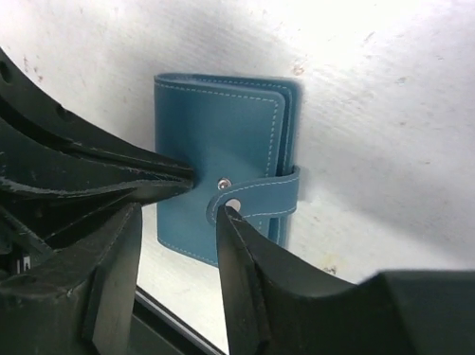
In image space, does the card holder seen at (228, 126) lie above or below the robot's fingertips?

above

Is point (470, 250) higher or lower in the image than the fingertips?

lower

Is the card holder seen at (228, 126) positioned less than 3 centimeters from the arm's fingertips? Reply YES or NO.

NO

